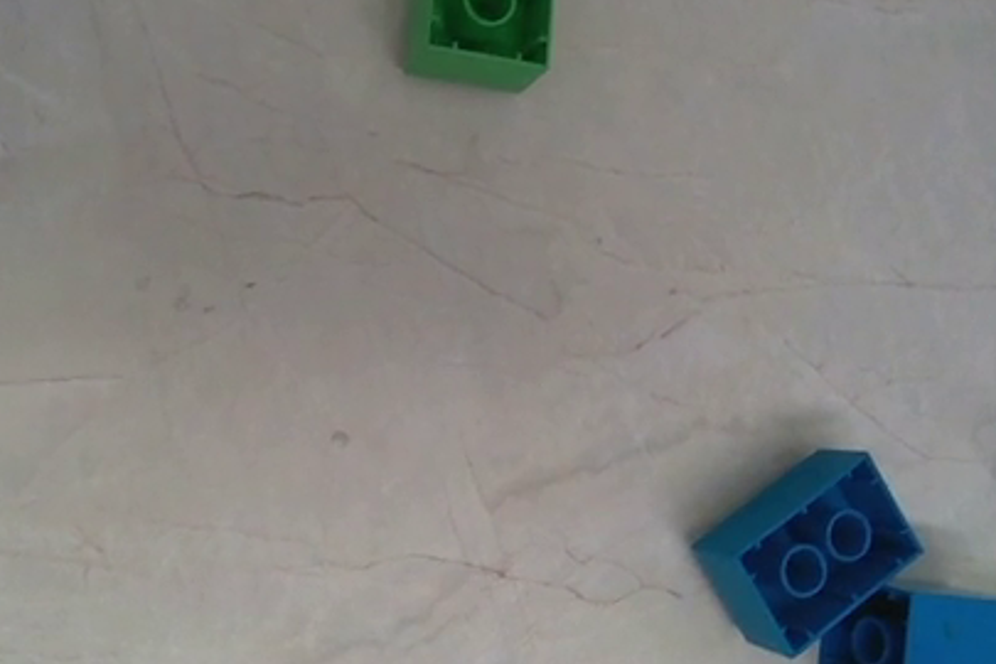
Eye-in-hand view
range to the green brick seen at (480,33) (cm): 23
the blue brick seen at (825,537) major axis length (cm): 5
the blue brick seen at (825,537) - width (cm): 4
